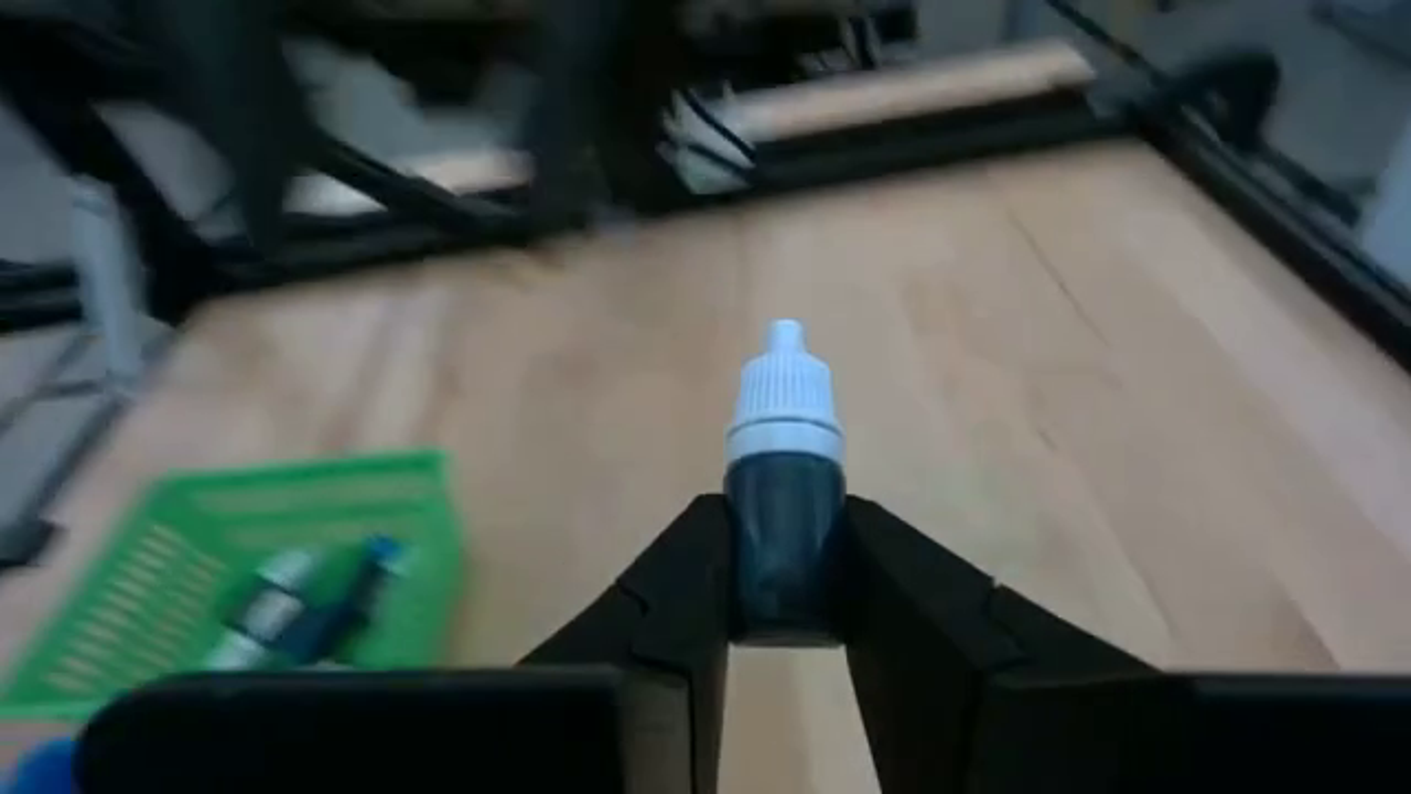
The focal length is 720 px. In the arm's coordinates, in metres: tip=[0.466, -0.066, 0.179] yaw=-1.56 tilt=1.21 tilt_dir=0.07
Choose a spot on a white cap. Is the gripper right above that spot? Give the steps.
White cap: at (785, 420)
Spot straight below the gripper: (779, 522)
Error right in the image ≈ 0.002 m
Error up in the image ≈ 0.005 m
Image right, in the arm's axes = (cos(yaw), sin(yaw)) = (cos(-1.56), sin(-1.56)) = (0.011, -1.000)
Image up, in the arm's axes = (-sin(yaw), cos(yaw)) = (1.000, 0.011)
Move = error right × image right + error up × image up = 0.002 × (0.011, -1.000) + 0.005 × (1.000, 0.011) = (0.005, -0.002) m
Goal = tip + move = (0.466, -0.066) + (0.005, -0.002) = (0.471, -0.068) m
Distance to move = √(0.005² + (-0.002)²) = 0.005 m
Lined up (within 0.02 m)? 0.005 < 0.02, so yes
